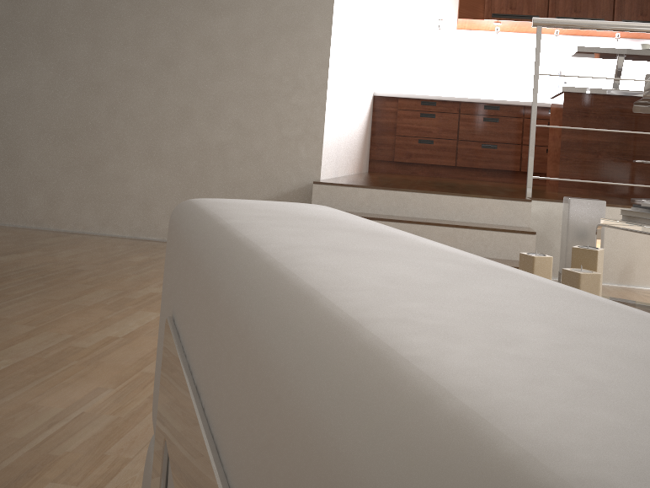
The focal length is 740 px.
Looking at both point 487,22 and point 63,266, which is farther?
point 487,22

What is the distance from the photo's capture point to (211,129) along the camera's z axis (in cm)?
448

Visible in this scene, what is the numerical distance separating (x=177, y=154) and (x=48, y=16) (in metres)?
1.24

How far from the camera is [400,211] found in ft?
13.5

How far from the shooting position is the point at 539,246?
4.26m

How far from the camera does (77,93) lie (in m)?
4.59

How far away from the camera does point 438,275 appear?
0.32m

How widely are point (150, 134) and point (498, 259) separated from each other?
2.23 m

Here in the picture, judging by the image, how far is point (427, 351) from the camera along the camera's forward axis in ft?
0.66

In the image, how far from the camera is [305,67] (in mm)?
4349

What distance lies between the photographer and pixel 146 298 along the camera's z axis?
2.97m

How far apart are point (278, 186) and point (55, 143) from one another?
4.78 feet

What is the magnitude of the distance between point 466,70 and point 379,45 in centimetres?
101

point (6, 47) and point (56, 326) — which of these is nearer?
point (56, 326)

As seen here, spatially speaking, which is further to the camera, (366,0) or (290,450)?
(366,0)

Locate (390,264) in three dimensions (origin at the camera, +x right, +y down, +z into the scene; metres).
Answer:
(0.03, 0.01, 0.34)

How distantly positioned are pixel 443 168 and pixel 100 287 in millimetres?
4708

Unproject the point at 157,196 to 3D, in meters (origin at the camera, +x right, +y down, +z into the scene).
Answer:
(-1.03, -0.29, 4.57)

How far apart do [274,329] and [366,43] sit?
621 centimetres

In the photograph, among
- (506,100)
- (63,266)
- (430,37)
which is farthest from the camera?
(430,37)

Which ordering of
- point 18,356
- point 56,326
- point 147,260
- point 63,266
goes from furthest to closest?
point 147,260
point 63,266
point 56,326
point 18,356

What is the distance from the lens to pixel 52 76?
4596 mm

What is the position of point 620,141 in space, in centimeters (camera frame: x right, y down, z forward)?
(216, -74, 533)
